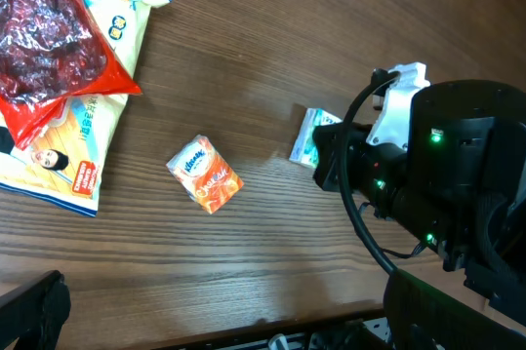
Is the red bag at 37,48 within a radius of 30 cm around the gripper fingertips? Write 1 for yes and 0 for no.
1
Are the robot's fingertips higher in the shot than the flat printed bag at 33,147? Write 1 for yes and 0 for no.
0.
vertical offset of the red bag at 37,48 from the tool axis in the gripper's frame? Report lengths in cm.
6 cm up.
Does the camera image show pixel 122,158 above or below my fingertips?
Above.
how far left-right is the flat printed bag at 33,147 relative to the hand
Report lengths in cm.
15 cm left.
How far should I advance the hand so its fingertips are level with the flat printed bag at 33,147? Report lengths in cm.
16 cm.
